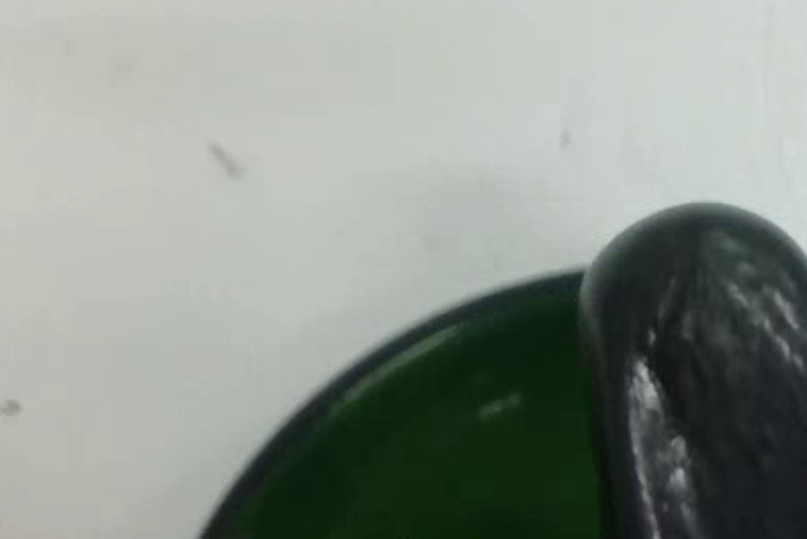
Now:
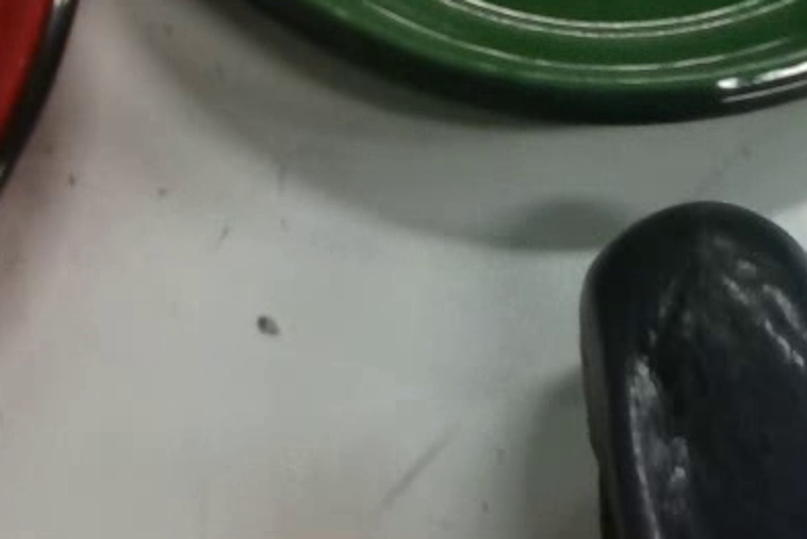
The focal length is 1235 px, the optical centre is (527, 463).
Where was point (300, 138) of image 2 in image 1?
out of view
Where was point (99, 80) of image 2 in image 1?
out of view
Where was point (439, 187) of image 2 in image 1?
out of view
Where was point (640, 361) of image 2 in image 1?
moved
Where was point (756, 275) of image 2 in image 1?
moved
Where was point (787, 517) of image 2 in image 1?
moved
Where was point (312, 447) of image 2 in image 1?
out of view
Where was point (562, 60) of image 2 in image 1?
out of view
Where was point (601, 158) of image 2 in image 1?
out of view
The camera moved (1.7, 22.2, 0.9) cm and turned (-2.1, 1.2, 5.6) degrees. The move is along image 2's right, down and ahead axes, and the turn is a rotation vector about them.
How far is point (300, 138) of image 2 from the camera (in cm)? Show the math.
In image 1: out of view, so can't triangulate
Estimated depth ≈ 25.4 cm
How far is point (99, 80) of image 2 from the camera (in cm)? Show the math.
In image 1: out of view, so can't triangulate
Estimated depth ≈ 25.6 cm
